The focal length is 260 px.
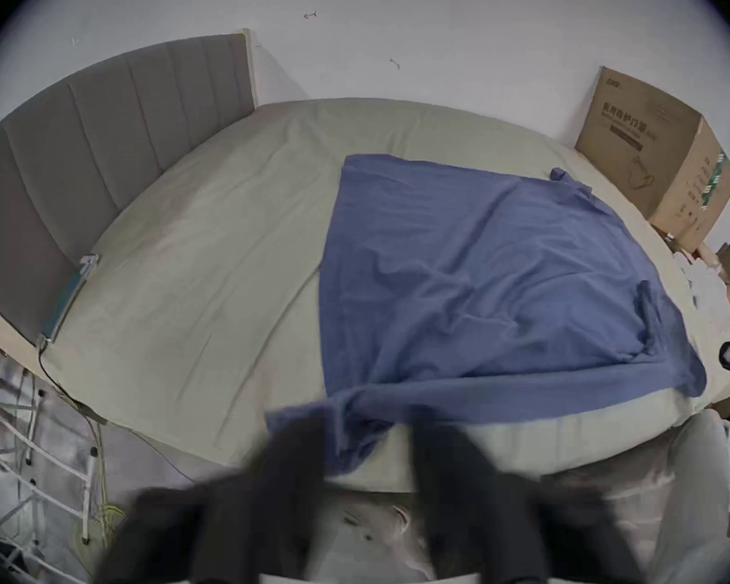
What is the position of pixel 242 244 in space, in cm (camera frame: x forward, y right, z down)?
(27.9, -14.6, -5.7)

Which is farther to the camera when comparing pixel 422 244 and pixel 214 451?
pixel 422 244

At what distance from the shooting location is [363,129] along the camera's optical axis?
21.64 inches

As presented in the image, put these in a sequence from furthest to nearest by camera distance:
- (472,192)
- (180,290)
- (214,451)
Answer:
(472,192), (180,290), (214,451)

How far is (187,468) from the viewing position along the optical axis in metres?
0.134

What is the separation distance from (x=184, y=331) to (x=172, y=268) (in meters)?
0.103

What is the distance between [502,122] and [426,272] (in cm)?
101.7

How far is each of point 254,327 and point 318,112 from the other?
0.763 m

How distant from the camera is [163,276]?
0.247 meters

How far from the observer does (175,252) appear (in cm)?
27.2

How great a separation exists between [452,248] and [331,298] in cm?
14.2

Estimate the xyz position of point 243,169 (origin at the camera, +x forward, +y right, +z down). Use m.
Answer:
(0.411, -0.226, -0.231)

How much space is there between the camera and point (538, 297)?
0.224 meters

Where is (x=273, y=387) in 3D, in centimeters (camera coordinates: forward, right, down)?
(18.1, -7.2, 7.3)

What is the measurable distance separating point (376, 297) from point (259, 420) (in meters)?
0.142

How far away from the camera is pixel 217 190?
36.5 cm

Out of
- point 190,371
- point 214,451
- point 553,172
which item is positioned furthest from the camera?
point 553,172

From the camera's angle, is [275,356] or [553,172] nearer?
[275,356]

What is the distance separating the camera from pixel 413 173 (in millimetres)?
390

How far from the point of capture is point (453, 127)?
24.69 inches

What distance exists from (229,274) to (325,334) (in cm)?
13.2

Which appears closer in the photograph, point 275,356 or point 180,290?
point 275,356

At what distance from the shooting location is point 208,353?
19.4cm
